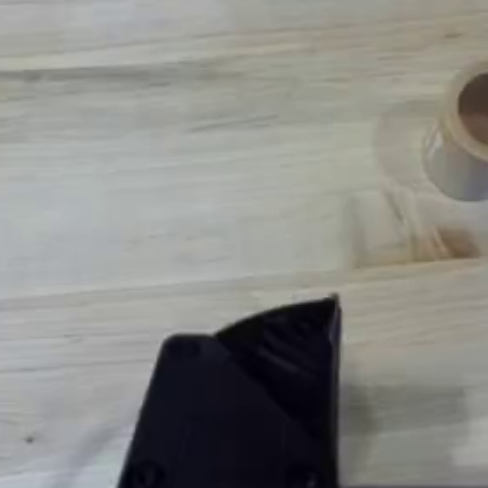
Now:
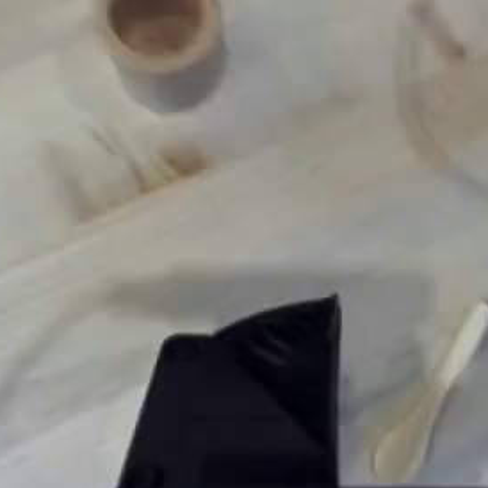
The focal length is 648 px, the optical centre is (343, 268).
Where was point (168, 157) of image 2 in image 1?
[444, 237]
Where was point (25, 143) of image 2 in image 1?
[330, 186]
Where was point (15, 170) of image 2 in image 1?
[314, 205]
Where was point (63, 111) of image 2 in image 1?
[369, 170]
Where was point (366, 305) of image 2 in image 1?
out of view
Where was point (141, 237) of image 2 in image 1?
[400, 298]
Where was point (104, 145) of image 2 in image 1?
[393, 208]
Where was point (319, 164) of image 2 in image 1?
out of view
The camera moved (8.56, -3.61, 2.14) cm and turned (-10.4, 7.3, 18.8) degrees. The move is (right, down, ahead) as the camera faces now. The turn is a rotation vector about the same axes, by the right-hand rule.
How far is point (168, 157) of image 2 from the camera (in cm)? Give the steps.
Same point in image 1: (444, 237)
Lens distortion: small
Corrected for the turn = (444, 237) rotated by (10.4, -7.3, -18.8) degrees = (329, 101)
Parallax in x = 329 − 168 = 161 px
Pixels from centre = 329 − 343 = -14 px
Depth = (focal length × move right − pixels from centre × move ahead) / parallax = (648 × 8.56 − (-14) × 2.14) / 161 = (5546.88 − (-29.96)) / 161 = 5576.84 / 161 = 34.6 cm
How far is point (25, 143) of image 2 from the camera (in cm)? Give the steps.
Same point in image 1: (330, 186)
Lens distortion: small
Corrected for the turn = (330, 186) rotated by (10.4, -7.3, -18.8) degrees = (199, 85)
Parallax in x = 199 − 25 = 174 px
Pixels from centre = 199 − 343 = -144 px
Depth = (focal length × move right − pixels from centre × move ahead) / parallax = (648 × 8.56 − (-144) × 2.14) / 174 = (5546.88 − (-308.16)) / 174 = 5855.04 / 174 = 33.6 cm
